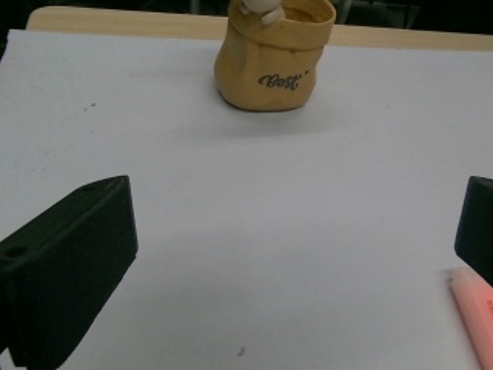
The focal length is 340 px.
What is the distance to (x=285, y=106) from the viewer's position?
0.276 meters

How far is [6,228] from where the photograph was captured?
0.186 m

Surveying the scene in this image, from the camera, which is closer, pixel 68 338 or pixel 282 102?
pixel 68 338

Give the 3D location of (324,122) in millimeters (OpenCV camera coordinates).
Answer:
(67, -53, 282)

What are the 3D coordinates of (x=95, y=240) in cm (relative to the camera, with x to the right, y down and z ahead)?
(-3.2, 1.2, 7.4)

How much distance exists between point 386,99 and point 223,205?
0.686 feet

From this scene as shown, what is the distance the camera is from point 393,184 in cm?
24.6

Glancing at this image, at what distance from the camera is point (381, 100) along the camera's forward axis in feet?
1.036

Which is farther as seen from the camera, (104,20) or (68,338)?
(104,20)

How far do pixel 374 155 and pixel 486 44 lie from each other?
1.389 feet

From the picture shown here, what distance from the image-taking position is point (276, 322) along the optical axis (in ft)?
0.559

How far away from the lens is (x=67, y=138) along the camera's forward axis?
232 millimetres

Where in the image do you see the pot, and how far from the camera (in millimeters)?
(276,53), 235 millimeters

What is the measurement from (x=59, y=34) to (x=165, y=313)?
27.3 centimetres

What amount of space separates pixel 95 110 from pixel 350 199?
19.6 cm

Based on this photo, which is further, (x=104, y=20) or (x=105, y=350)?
(x=104, y=20)

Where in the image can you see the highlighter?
(491,324)

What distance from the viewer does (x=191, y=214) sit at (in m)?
0.206

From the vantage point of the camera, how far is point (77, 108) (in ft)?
0.824
